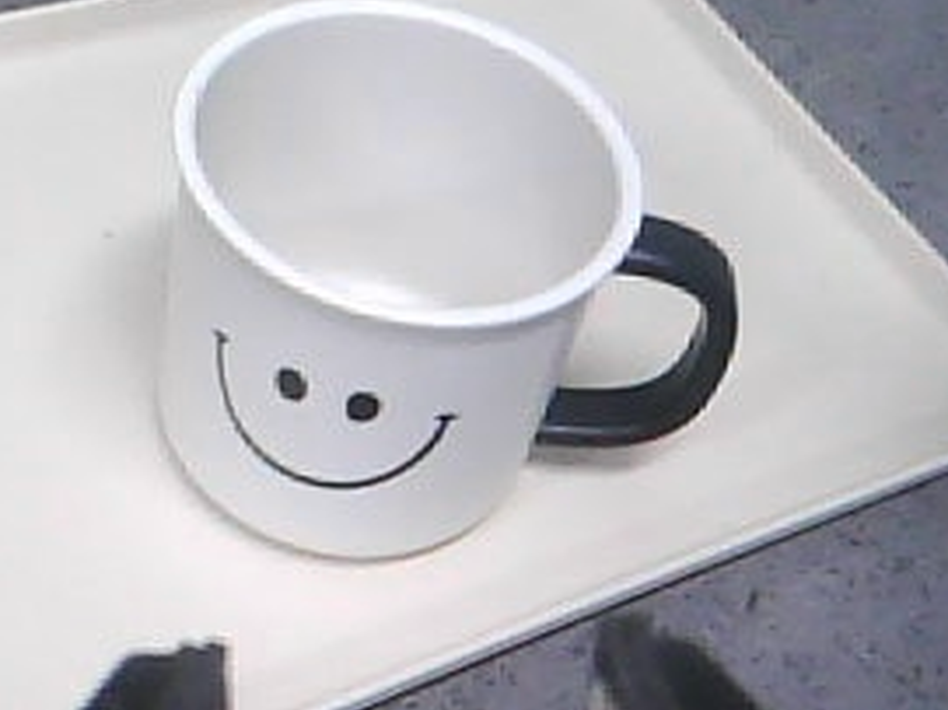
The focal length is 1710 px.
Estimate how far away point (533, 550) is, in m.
0.385
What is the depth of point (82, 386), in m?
0.393
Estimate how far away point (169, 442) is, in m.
0.386
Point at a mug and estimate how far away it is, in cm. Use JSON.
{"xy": [411, 190], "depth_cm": 38.8}
